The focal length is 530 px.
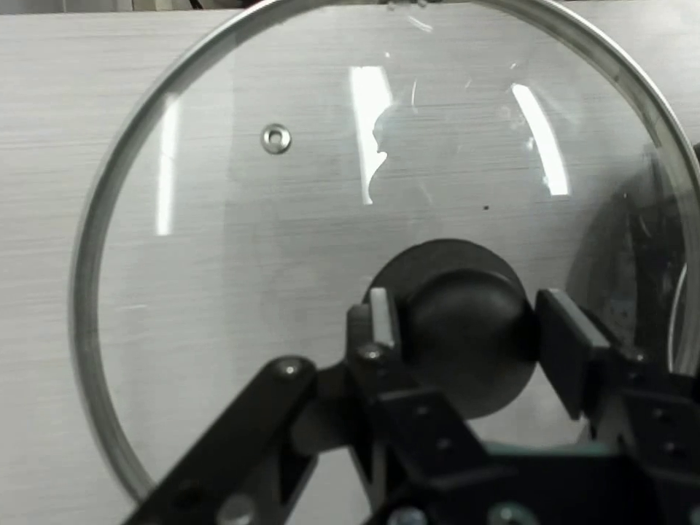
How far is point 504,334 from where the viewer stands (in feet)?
0.514

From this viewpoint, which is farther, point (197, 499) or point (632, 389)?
point (632, 389)

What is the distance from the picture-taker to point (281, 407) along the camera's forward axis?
0.104 meters

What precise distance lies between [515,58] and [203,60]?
0.119 meters

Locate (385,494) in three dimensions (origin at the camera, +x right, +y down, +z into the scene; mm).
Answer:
(7, 45, 104)

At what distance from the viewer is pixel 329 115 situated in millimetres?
209

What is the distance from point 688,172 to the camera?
8.06 inches

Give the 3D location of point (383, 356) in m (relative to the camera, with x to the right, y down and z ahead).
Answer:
(0.008, 0.022, 0.124)

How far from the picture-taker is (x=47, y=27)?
333 millimetres

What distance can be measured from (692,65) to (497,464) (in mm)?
402

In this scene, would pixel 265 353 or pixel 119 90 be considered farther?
pixel 119 90

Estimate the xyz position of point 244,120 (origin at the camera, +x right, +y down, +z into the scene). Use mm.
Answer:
(-40, -55, 208)

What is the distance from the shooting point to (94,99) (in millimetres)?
342

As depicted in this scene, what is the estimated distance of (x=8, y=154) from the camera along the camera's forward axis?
1.118 feet

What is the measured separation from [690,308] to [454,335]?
0.129 m

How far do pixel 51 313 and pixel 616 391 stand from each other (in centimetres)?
35.1

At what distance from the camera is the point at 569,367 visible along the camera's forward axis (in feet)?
0.464

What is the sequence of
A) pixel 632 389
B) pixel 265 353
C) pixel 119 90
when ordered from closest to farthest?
pixel 632 389, pixel 265 353, pixel 119 90

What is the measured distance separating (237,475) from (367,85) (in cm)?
15.9

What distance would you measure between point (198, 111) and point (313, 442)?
14.1 centimetres

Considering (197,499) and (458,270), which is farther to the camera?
(458,270)

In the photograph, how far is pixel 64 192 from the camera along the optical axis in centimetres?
34.7

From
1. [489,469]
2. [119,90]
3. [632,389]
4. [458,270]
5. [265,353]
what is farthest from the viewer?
[119,90]
